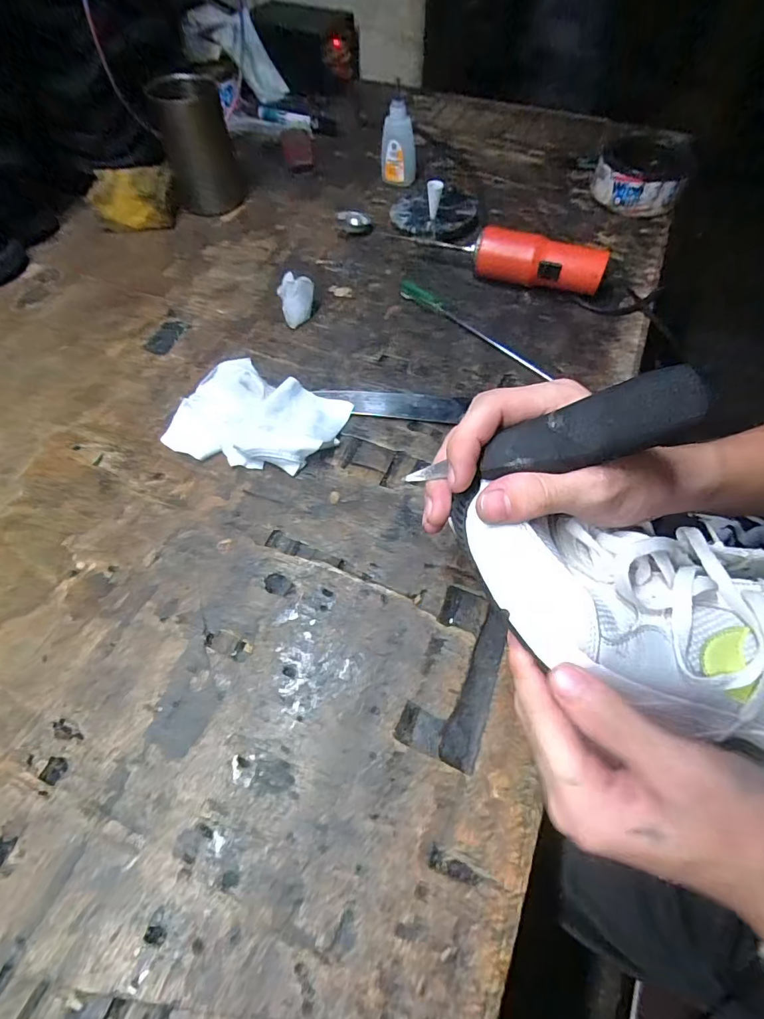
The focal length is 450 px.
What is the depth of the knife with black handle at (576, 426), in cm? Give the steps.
Endpoints: (405, 482), (694, 370)
True span ≈ 14.6 cm
Span in pixels = √((694 - 405)² + (482 - 370)²) = 310 px
Distance from the camera = focal length · true span / span in pixels = 450 · 14.6 / 310 = 21.2 cm
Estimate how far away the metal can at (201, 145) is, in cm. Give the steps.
Endpoints: (176, 73), (216, 216)
True span ≈ 17.5 cm
Span in pixels = √((216 - 176)² + (216 - 73)²) = 148 px
Distance from the camera = focal length · true span / span in pixels = 450 · 17.5 / 148 = 53.2 cm
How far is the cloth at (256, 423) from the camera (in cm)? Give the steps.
Endpoints: (197, 386), (335, 444)
True span ≈ 12.4 cm
Span in pixels = √((335 - 197)² + (444 - 386)²) = 150 px
Distance from the camera = focal length · true span / span in pixels = 450 · 12.4 / 150 = 37.2 cm
